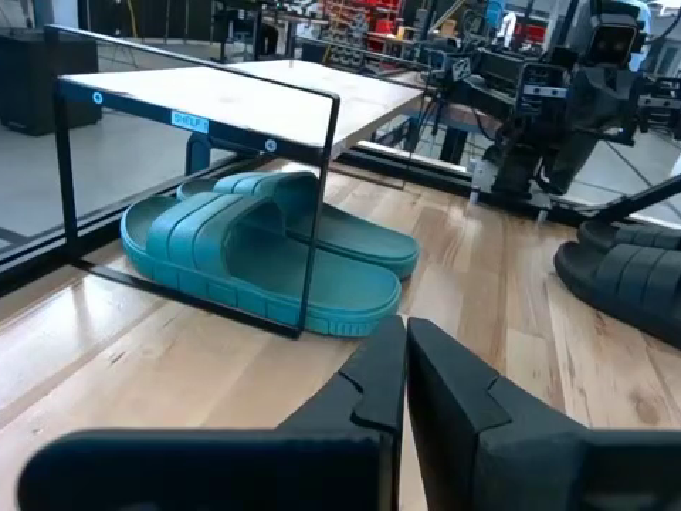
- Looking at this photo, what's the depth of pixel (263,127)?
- It's roughly 0.302 meters from the lens.
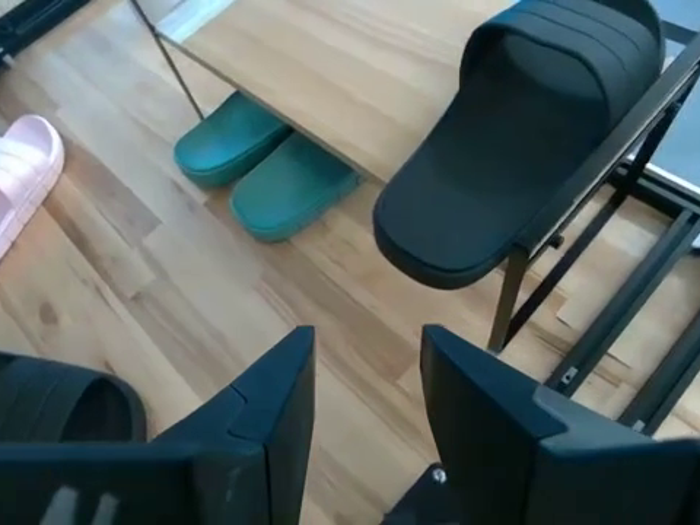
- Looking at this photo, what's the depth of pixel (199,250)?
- It's roughly 0.488 meters from the lens.
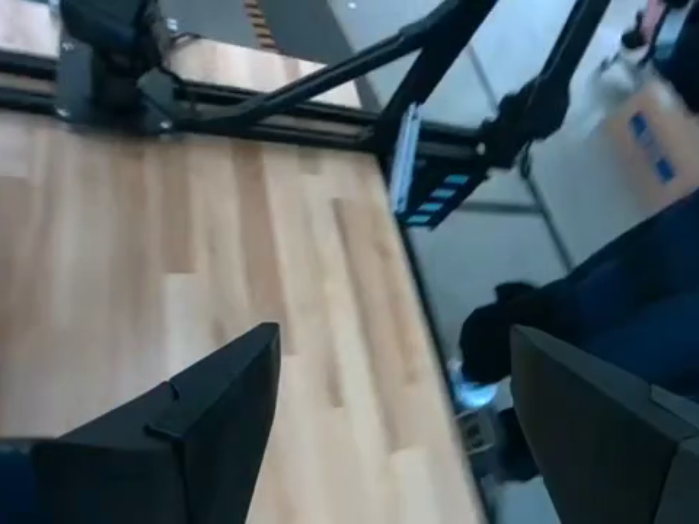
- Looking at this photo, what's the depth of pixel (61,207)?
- It's roughly 0.502 meters from the lens.
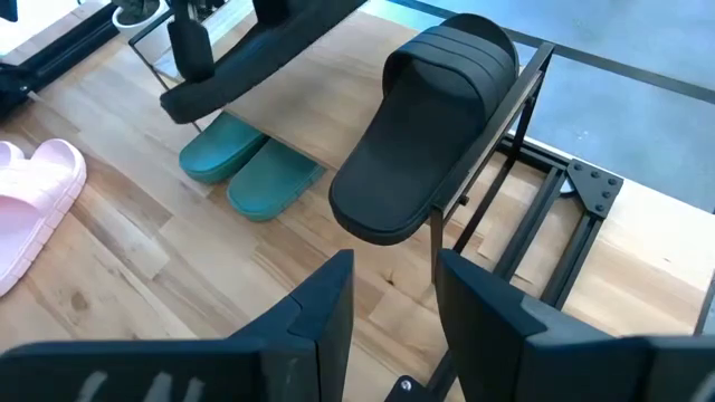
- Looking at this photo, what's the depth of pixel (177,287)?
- It's roughly 0.445 meters from the lens.
